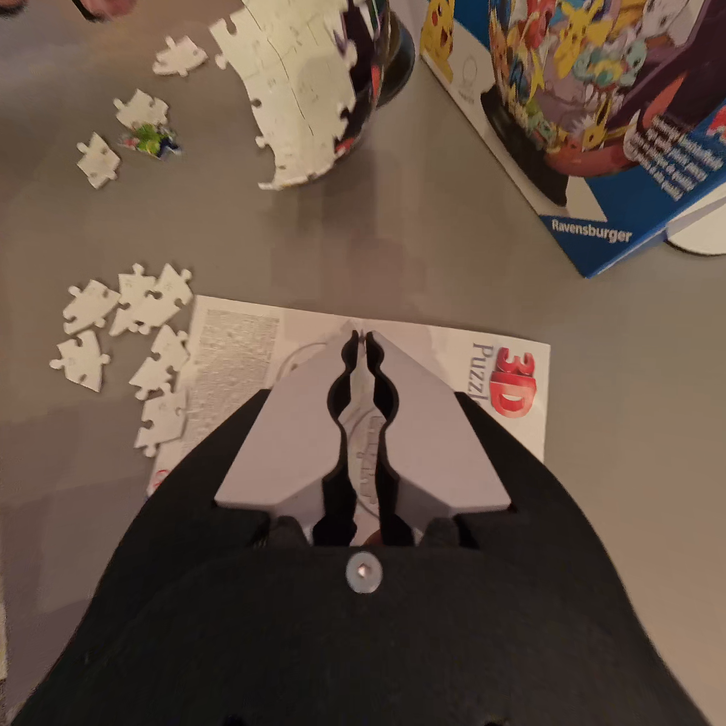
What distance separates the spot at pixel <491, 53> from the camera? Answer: Approx. 15.7 centimeters
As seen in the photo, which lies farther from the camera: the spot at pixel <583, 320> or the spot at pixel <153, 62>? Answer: The spot at pixel <153, 62>
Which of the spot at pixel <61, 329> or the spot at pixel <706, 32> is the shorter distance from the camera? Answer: The spot at pixel <706, 32>
